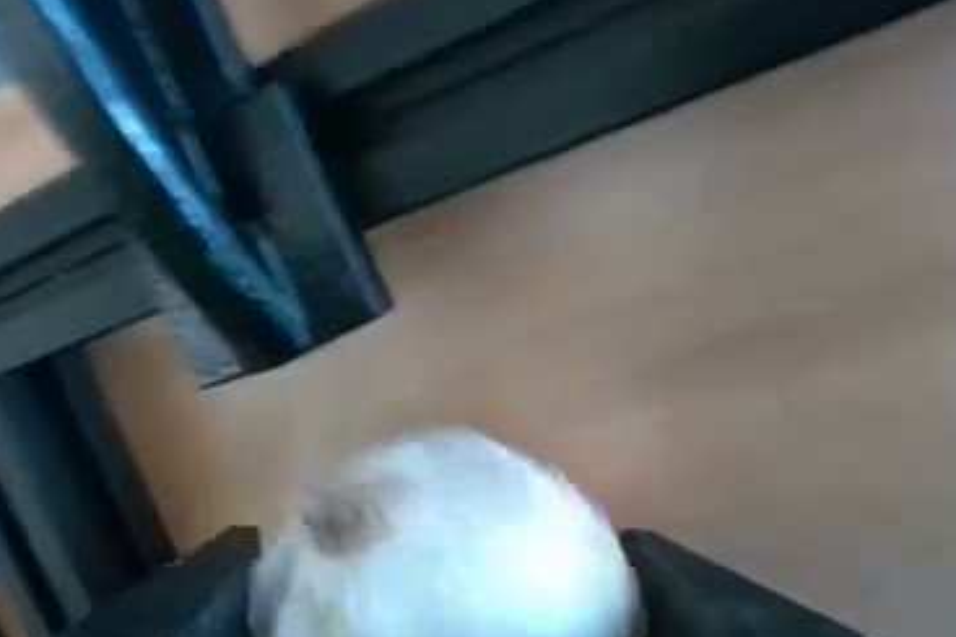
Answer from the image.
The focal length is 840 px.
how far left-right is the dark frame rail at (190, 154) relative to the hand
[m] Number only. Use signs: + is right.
-0.028
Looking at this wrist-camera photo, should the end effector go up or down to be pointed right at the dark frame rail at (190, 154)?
up
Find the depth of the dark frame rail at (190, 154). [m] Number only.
0.083
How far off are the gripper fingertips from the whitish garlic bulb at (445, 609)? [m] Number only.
0.027
